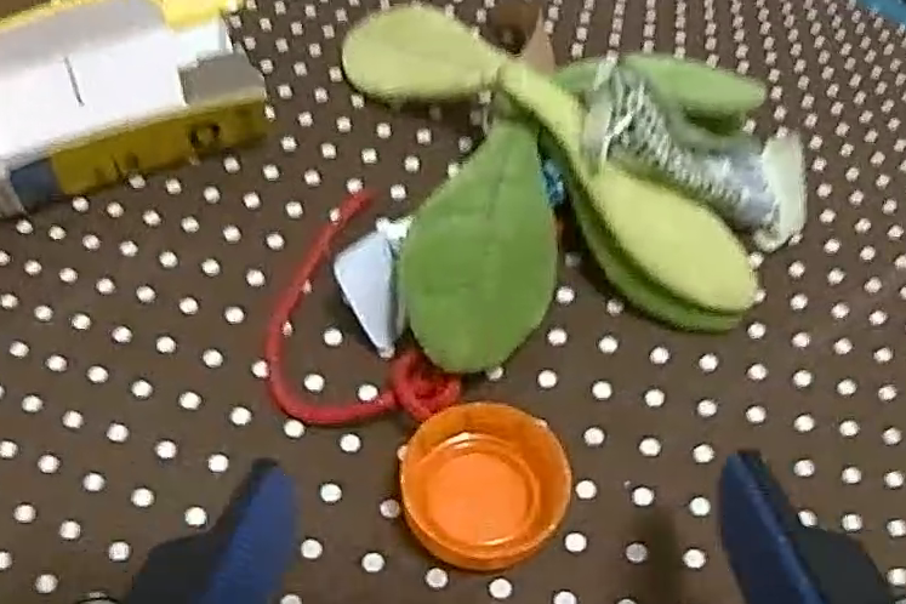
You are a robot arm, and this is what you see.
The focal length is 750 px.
Measured horizontally, which is nearer the right border of the photo: the crumpled printed wrapper or the orange lid? the crumpled printed wrapper
If the orange lid and the crumpled printed wrapper traded places in a tray, with the orange lid moving to where the crumpled printed wrapper is, which way in the image would the orange lid move, left or right? right
